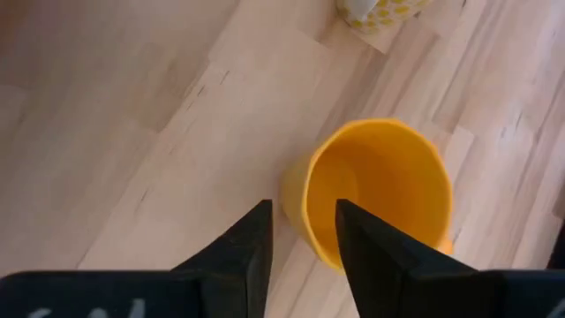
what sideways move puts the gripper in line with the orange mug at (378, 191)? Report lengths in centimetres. 6.6 centimetres to the right.
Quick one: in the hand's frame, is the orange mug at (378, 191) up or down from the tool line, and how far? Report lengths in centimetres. It's 4.5 centimetres down in the gripper's frame.
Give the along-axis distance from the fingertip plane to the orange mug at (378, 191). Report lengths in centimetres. Around 10.6 centimetres forward.
